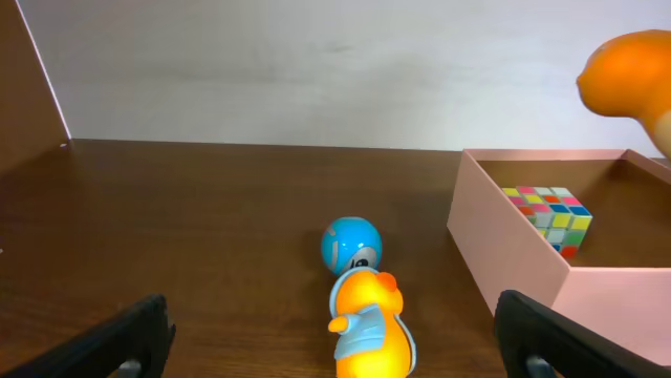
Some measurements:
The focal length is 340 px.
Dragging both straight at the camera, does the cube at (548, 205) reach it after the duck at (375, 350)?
Yes
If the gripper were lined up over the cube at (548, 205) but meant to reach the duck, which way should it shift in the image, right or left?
Left
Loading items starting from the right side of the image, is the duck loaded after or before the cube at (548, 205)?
After
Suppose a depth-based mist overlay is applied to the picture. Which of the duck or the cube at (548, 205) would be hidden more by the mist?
The cube
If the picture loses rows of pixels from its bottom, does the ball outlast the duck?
Yes
